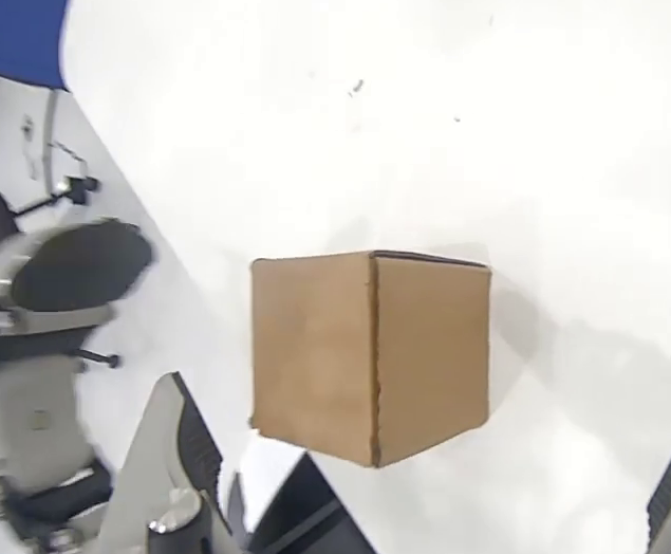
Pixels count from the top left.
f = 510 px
Question: How much deeper does the surface at (x=497, y=354) sit in the image than the surface at (x=404, y=295)? In centimetres, please. No need to be exact. Spell it out.
Answer: Four centimetres

Question: i need the depth for the carton located at (x=371, y=357)
In centimetres, please. No need to be exact. Spell it out.
Answer: Eighteen centimetres

Question: how far away is the surface at (x=252, y=256) from the camera in this shot
In centimetres, please. No need to be exact. Spell it out.
Answer: Thirty-eight centimetres

Question: How far does the camera sit from the surface at (x=148, y=80)? In centimetres, please. No need to be exact. Spell it out.
Answer: Forty-nine centimetres

Question: Is the surface at (x=167, y=114) located more distant from the camera compared to the surface at (x=262, y=153)?
Answer: Yes

Question: What's the 3D distance the carton located at (x=371, y=357) to the surface at (x=252, y=256)? In centimetres, please. No need to be exact. Spell it out.
Answer: Twenty-one centimetres

Question: Compute the depth of the surface at (x=359, y=14) in camera coordinates. In centimetres, please. No need to be exact. Spell it out.
Answer: Thirty-one centimetres

Question: Length of the straight line joining the surface at (x=497, y=354) and the surface at (x=262, y=153)? In centimetres, please. No need to be exact. Spell it out.
Answer: Twenty-two centimetres

